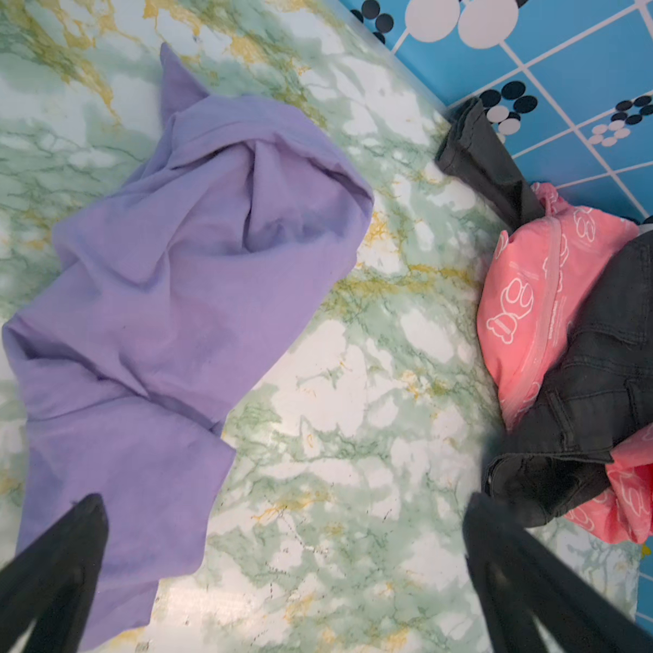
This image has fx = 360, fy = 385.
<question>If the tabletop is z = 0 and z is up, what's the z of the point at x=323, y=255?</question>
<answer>6.3 cm</answer>
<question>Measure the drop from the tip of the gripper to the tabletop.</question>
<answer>20.6 cm</answer>
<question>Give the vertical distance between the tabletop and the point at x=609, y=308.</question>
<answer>8.6 cm</answer>
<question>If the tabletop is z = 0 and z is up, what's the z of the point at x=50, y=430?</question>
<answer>4.4 cm</answer>
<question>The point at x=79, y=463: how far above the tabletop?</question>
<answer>4.1 cm</answer>
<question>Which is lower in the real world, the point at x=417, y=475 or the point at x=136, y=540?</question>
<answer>The point at x=417, y=475</answer>
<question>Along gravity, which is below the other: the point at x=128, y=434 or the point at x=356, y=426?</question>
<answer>The point at x=356, y=426</answer>
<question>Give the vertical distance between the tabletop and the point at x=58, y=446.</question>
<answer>4.3 cm</answer>
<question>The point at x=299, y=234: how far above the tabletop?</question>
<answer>6.2 cm</answer>
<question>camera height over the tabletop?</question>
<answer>29.4 cm</answer>
